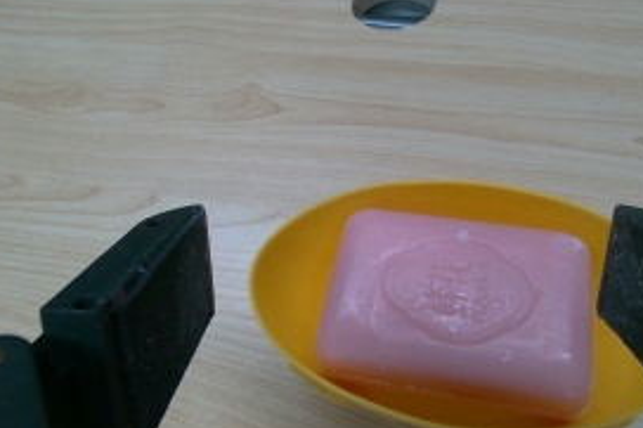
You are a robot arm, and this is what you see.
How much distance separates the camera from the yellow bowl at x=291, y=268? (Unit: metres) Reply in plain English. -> From where the picture was taken, the yellow bowl at x=291, y=268 is about 0.168m away.
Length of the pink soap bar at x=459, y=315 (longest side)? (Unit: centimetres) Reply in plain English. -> From one end to the other, the pink soap bar at x=459, y=315 is roughly 7.5cm.
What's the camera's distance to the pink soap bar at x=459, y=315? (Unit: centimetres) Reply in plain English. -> In this image, the depth of the pink soap bar at x=459, y=315 is roughly 14.4cm.
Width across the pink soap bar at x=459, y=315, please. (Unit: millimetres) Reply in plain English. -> Width-wise, the pink soap bar at x=459, y=315 comes in at 50mm.
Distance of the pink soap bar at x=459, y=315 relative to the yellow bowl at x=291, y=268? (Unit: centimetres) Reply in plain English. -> The real-world distance between the yellow bowl at x=291, y=268 and the pink soap bar at x=459, y=315 is approximately 5.7cm.
